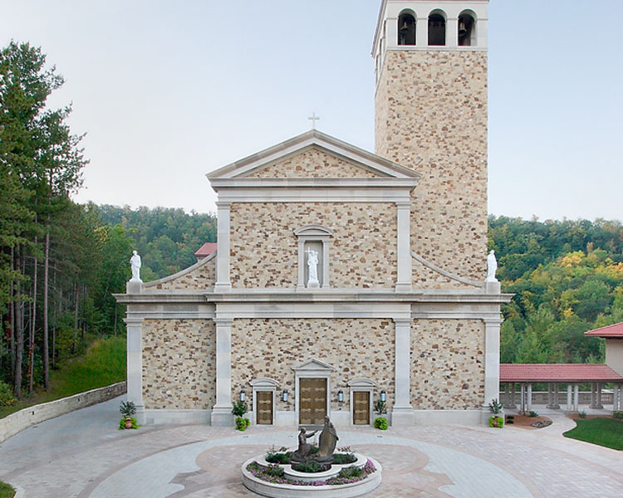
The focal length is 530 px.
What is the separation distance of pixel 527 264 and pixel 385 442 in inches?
2309

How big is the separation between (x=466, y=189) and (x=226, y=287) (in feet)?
39.5

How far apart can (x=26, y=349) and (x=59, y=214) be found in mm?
8426

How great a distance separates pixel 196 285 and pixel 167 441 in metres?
6.44

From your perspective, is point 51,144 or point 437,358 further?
point 51,144

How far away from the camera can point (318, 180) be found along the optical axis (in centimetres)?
2272

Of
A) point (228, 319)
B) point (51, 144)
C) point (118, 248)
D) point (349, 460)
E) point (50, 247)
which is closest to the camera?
point (349, 460)

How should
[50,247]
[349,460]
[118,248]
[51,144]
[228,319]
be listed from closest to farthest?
[349,460] → [228,319] → [51,144] → [50,247] → [118,248]

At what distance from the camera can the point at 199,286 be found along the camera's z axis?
910 inches

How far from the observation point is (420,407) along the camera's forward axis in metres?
22.8

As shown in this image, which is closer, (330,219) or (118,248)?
(330,219)

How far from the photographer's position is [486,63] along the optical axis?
2531 cm

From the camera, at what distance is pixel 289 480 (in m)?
14.4

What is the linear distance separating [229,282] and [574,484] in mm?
14240

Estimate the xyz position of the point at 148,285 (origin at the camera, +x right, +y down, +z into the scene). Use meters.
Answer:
(-7.04, 1.56, 23.05)

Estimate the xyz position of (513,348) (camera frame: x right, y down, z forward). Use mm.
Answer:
(17504, 8590, 46219)

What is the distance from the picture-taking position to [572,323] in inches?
2050

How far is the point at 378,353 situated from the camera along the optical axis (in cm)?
2264

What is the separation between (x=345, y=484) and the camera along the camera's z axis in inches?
557

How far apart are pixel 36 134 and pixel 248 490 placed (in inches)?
833

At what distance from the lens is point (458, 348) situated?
2297 cm

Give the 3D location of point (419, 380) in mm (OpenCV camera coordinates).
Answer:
(4595, 5624, 22812)

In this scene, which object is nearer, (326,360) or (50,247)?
(326,360)
